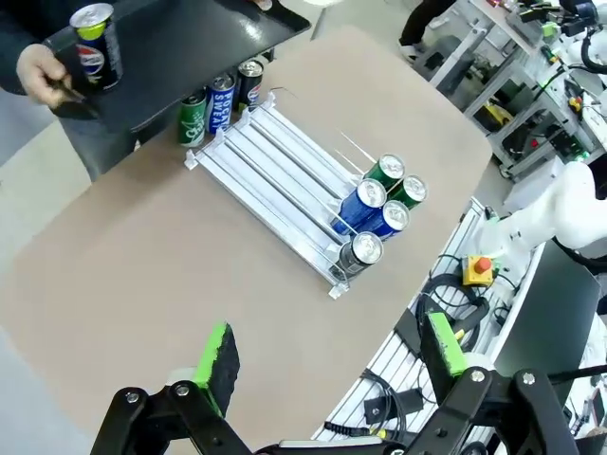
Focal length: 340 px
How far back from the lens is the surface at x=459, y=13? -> In camera coordinates, the surface at x=459, y=13 has a depth of 116.0 inches.
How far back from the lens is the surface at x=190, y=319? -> In camera coordinates, the surface at x=190, y=319 has a depth of 20.9 inches.
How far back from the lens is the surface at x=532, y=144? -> In camera coordinates, the surface at x=532, y=144 has a depth of 80.4 inches.
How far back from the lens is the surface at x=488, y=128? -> In camera coordinates, the surface at x=488, y=128 has a depth of 87.0 inches.
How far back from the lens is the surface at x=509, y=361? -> In camera coordinates, the surface at x=509, y=361 has a depth of 30.2 inches.
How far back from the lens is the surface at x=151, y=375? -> In camera coordinates, the surface at x=151, y=375 has a depth of 19.0 inches.
